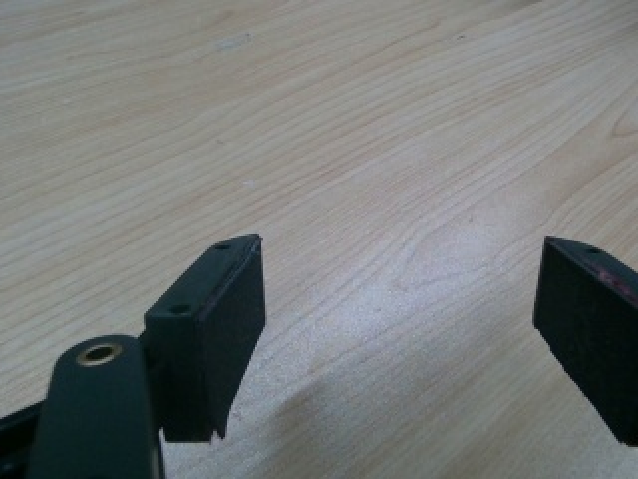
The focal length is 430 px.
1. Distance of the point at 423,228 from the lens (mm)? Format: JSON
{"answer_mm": 159}
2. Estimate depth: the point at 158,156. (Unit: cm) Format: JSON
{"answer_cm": 19.7}
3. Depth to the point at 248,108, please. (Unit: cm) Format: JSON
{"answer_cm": 21.6}
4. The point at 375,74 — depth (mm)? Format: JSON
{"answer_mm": 229}
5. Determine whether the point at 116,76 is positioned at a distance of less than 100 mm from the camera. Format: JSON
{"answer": false}
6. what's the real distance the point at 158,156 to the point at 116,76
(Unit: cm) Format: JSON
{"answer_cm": 7.9}
